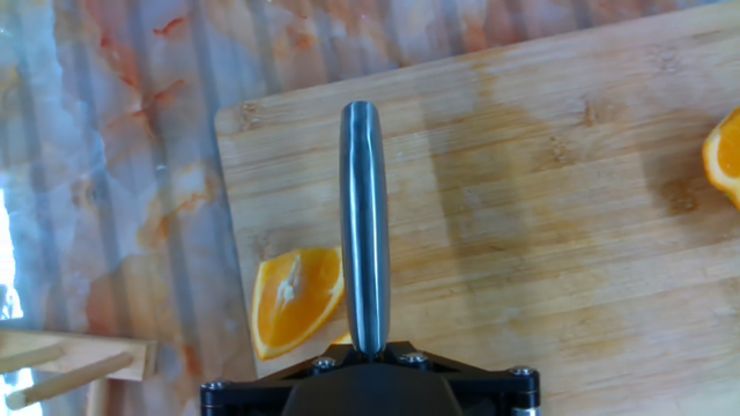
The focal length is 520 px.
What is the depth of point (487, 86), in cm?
31.3
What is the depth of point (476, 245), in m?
0.30
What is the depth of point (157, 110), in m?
0.34
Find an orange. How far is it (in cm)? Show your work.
Position in the image: (298, 284)
Endpoints: (292, 251), (301, 343)
Size in pixels = sqrt((301 - 292)^2 + (343 - 251)^2) = 92 px
Actual size ≈ 5.2 cm
Depth = focal length * actual size / size in pixels = 520 * 5.2 / 92 = 29.4 cm
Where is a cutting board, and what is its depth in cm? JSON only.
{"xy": [567, 225], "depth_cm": 30.3}
